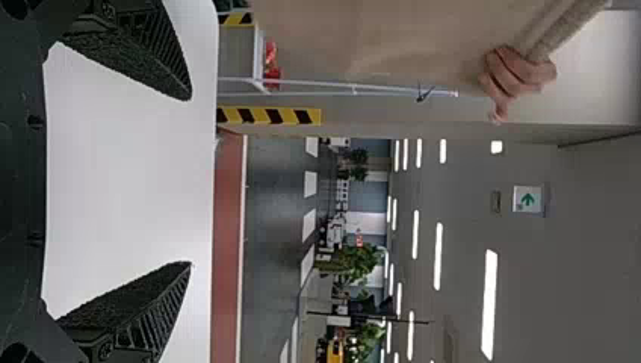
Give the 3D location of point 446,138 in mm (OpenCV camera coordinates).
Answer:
(1023, -339, 2655)

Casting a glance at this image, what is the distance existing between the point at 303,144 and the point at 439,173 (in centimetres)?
279.4

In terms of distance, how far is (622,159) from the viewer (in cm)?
205.4

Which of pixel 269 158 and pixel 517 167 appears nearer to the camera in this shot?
pixel 517 167

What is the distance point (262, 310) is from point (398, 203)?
6.54 m

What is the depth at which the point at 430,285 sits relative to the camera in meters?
6.78

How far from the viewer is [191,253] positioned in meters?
0.48

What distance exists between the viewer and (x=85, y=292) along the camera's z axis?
0.933 feet

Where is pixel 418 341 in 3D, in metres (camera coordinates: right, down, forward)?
(2.223, 3.680, 7.438)

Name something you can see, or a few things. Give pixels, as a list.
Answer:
- towel (378, 38)

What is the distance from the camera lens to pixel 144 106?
36.0cm

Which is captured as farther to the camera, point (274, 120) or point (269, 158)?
point (269, 158)

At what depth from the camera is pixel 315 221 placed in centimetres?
847.5

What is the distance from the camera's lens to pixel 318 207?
8797mm

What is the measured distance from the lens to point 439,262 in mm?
6162

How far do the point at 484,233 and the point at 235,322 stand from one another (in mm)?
3183

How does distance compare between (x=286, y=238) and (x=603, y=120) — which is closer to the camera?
(x=603, y=120)

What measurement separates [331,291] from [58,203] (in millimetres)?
9834
